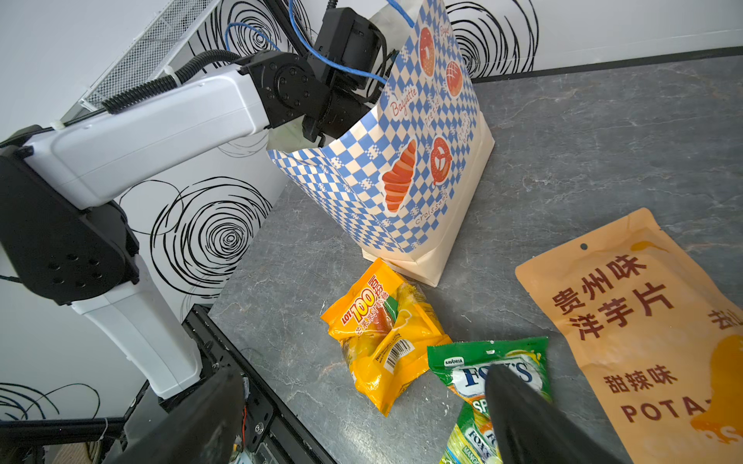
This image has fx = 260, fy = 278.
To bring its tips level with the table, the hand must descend 12.0in.
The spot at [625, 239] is 0.8in above the table.
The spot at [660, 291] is 1.6in above the table.
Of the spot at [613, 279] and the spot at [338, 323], the spot at [338, 323] is higher.
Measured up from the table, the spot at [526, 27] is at 2.3in.
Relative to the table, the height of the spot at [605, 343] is 0.7in.
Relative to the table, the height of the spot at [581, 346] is 0.6in.
